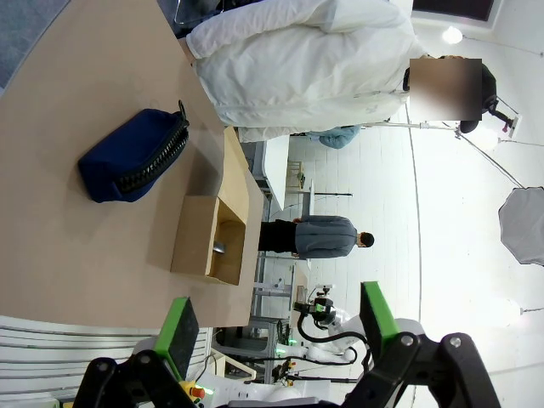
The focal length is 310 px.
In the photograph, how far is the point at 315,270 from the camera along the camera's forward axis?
4423 millimetres

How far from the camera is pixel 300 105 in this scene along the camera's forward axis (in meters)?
0.870

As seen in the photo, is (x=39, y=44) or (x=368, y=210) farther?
(x=368, y=210)

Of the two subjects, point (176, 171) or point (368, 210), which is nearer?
point (176, 171)

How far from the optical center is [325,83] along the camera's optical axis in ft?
2.602

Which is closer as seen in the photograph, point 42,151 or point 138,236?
point 42,151

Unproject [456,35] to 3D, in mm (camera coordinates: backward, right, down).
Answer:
(-4266, 3303, -3153)

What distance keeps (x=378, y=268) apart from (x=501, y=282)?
6.545 ft

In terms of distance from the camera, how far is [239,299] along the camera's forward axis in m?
1.126

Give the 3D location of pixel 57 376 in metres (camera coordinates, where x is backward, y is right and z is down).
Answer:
(-0.421, -0.419, 0.322)

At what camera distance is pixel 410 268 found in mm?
4136

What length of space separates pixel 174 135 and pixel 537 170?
5362mm

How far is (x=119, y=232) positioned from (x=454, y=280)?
4577 mm

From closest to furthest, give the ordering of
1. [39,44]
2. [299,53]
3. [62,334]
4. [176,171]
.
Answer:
[39,44]
[62,334]
[176,171]
[299,53]

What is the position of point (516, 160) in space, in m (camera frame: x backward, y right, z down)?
(-3.748, 3.799, -0.766)

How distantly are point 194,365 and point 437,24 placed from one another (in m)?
6.506

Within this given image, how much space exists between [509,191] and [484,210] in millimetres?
628

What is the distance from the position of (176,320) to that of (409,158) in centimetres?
524.5

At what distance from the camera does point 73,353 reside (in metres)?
0.478

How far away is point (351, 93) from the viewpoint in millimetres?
836

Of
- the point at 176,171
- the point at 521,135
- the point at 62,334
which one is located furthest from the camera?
the point at 521,135

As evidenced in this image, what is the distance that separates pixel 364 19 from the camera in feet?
2.224

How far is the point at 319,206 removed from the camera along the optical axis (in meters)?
4.770
